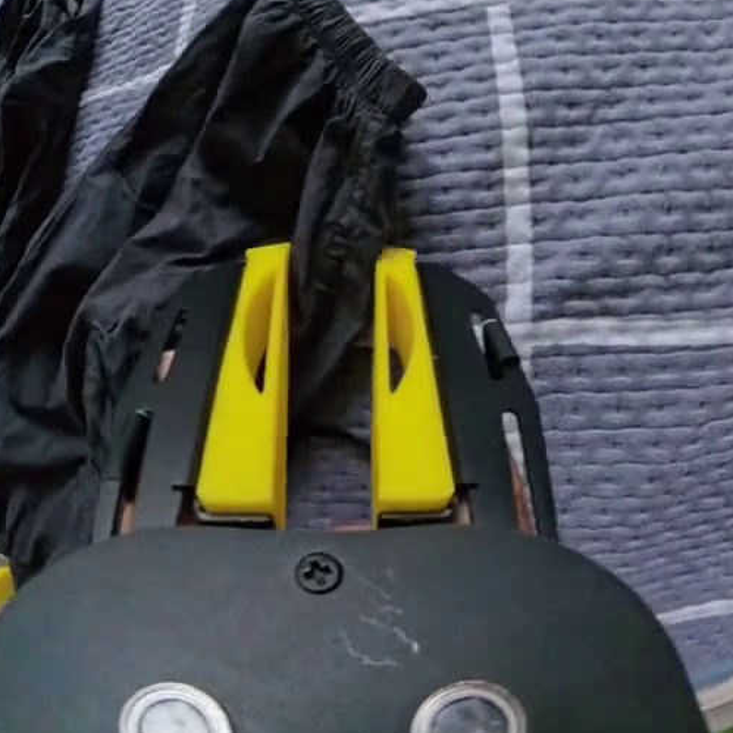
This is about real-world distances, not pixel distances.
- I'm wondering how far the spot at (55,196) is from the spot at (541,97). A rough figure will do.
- Approx. 0.33 m.
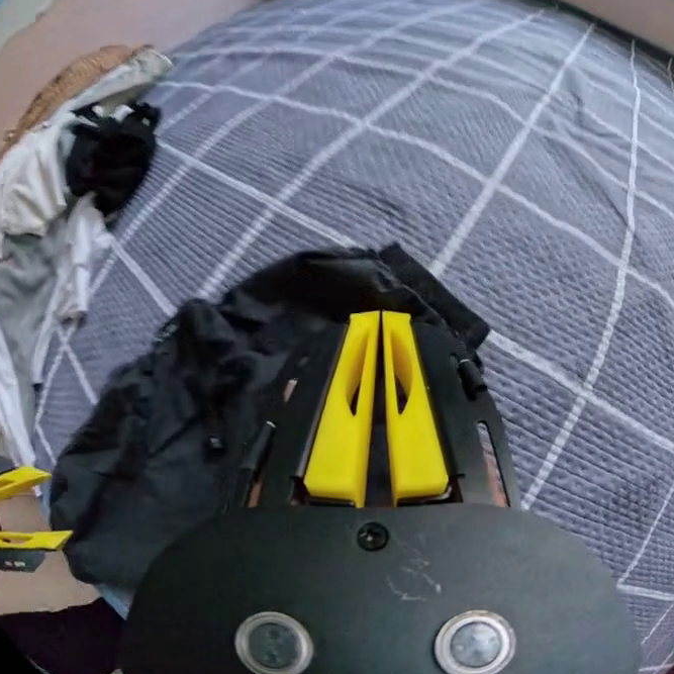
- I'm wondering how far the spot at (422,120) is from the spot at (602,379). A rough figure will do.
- Approx. 0.40 m.
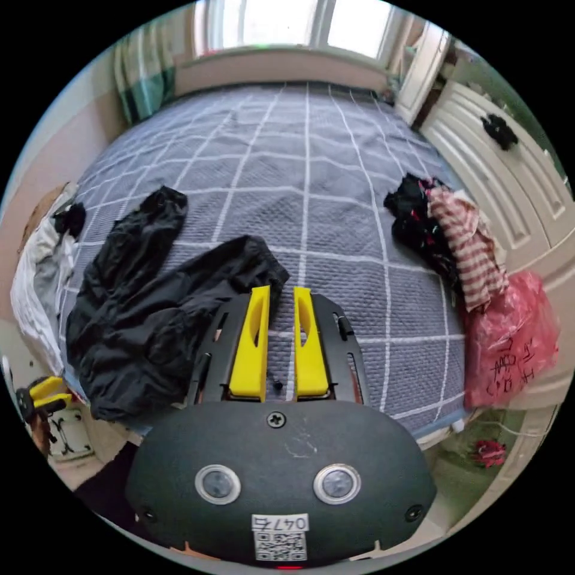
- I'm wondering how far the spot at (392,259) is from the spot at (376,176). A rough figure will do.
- Approx. 0.31 m.
